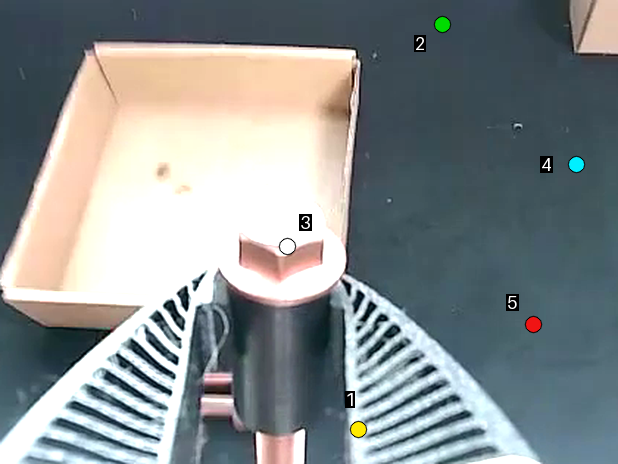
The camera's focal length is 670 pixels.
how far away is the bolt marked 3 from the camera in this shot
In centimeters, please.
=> 11 centimetres
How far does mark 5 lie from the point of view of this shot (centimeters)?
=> 33 centimetres
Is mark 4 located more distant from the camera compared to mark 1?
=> yes
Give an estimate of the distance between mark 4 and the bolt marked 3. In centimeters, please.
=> 30 centimetres
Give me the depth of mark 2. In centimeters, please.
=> 43 centimetres
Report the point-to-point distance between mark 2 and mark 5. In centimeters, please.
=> 21 centimetres
